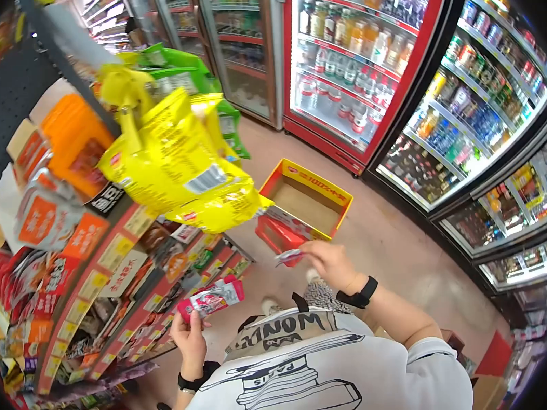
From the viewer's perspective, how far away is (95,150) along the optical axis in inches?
5.90

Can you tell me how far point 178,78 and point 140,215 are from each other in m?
0.182

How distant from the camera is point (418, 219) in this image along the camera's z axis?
4.225ft

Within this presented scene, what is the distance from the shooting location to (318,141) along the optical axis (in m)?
1.435

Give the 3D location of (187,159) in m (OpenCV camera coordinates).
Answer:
(-0.072, -0.039, 0.164)

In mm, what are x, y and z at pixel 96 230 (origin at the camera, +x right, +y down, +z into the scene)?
(-219, 32, 191)

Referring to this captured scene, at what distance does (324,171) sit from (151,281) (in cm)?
145.3

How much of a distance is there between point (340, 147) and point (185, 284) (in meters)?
1.245

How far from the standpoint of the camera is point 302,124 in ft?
4.762

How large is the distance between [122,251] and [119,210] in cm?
6.1

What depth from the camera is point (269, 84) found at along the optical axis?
120.4cm

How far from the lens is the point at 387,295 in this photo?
0.320 metres

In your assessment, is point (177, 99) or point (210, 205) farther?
point (210, 205)

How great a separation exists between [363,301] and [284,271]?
1.038 meters

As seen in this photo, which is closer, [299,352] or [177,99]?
[177,99]

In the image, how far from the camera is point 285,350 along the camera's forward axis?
0.782ft

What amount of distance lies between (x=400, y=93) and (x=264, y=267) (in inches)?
48.93

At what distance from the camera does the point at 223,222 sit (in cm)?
27.4

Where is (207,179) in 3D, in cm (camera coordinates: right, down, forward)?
(-6.1, -2.4, 18.8)

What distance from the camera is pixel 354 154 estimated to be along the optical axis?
1307 millimetres
